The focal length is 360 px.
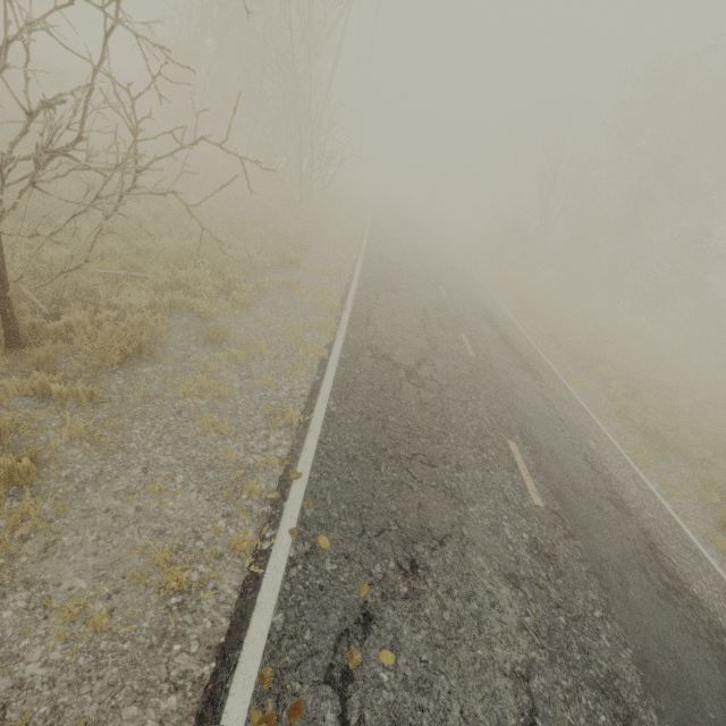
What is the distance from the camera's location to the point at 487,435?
6.77 metres

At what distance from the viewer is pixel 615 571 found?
198 inches

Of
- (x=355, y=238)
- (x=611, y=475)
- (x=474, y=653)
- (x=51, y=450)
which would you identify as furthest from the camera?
(x=355, y=238)

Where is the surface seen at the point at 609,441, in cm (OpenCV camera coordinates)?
(603, 193, 888)

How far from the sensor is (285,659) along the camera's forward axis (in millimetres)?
2920

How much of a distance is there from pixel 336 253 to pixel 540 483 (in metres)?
11.7

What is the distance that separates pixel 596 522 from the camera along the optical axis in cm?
579

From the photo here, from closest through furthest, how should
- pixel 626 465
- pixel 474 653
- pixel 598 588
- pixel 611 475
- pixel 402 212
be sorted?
1. pixel 474 653
2. pixel 598 588
3. pixel 611 475
4. pixel 626 465
5. pixel 402 212

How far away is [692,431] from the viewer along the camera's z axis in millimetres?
11391

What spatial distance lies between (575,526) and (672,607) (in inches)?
54.1

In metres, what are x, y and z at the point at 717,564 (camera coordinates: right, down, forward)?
(6.34, 3.60, 6.50)

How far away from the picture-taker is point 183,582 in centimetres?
314

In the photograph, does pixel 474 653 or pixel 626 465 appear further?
pixel 626 465

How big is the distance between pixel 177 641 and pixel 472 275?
21.9 meters

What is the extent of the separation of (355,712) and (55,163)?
13948 mm

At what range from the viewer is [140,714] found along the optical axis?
2504 mm

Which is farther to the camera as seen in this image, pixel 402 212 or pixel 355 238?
pixel 402 212

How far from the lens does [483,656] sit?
135 inches

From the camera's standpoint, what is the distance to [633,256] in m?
32.1

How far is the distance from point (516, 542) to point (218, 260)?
837 cm

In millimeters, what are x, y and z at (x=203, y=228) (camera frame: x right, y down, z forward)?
(-1476, -1245, 3361)

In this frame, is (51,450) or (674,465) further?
(674,465)

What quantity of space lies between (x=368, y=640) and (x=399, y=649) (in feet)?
0.99
